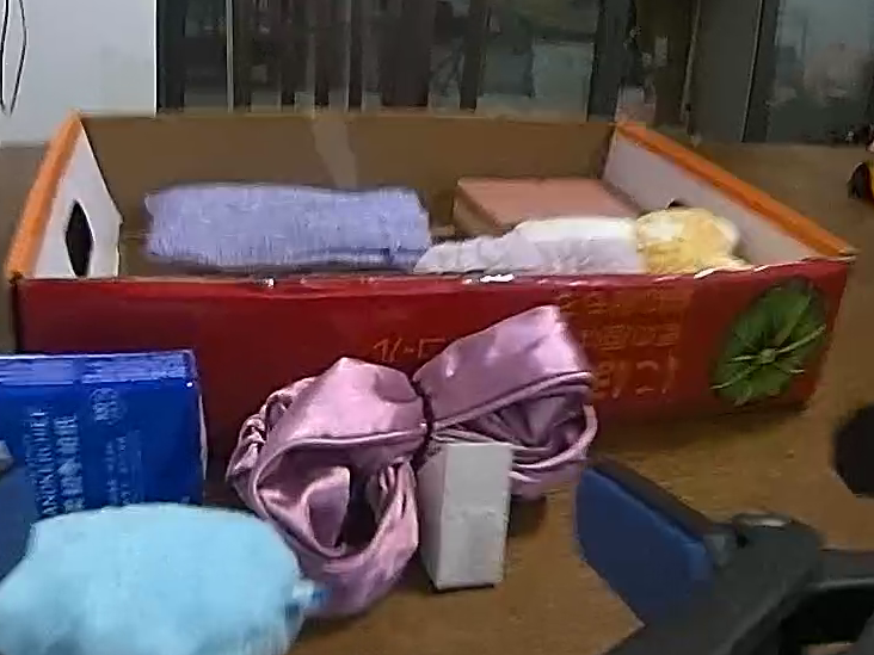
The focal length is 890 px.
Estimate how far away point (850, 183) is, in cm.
65.3
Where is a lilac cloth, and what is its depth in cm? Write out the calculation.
Location: (202, 226)
Edge pixels: (149, 227), (428, 227)
Span in pixels = 428 - 149 = 279 px
True span ≈ 13.6 cm
Distance = focal length * true span / span in pixels = 890 * 13.6 / 279 = 43.4 cm
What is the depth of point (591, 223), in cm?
40.0
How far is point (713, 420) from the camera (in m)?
0.334
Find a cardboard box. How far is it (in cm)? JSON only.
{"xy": [672, 345], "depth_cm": 31.3}
